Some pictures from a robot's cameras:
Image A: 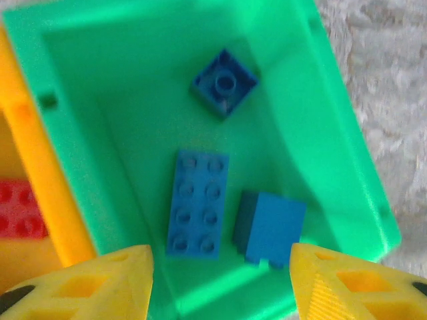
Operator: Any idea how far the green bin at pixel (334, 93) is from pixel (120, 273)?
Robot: 107 millimetres.
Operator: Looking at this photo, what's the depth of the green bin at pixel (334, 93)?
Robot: 114 millimetres.
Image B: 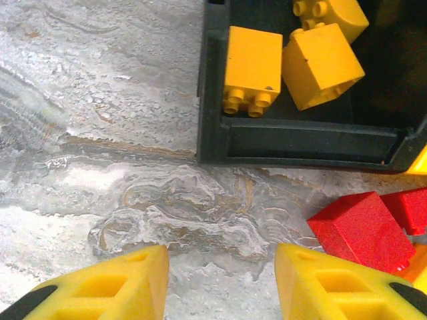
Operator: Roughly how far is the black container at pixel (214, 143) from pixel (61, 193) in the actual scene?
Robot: 97 millimetres.
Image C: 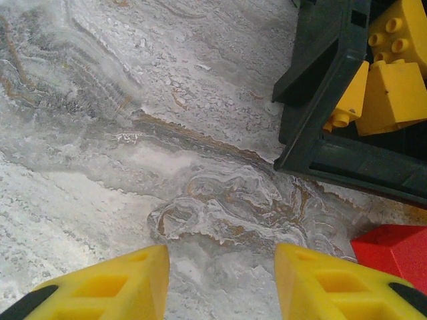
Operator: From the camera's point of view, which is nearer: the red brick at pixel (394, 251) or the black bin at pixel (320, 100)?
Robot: The black bin.
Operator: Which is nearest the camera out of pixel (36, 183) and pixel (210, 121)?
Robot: Pixel (36, 183).
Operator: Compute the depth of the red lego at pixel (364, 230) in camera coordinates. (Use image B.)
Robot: 137 millimetres.
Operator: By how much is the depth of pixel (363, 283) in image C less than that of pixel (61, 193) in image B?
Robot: 89 millimetres.
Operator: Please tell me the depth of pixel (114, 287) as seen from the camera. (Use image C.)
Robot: 72 millimetres.
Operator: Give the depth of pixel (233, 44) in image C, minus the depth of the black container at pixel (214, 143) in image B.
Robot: 54 millimetres.
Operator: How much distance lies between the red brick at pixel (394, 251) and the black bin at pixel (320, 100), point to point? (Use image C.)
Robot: 97 millimetres.
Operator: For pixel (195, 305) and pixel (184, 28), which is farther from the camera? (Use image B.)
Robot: Pixel (184, 28).
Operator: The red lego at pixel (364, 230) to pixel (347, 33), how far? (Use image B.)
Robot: 126 millimetres.
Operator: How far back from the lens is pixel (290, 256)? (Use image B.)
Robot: 77 millimetres.
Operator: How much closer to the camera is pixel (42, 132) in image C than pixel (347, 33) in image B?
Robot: 27 millimetres.
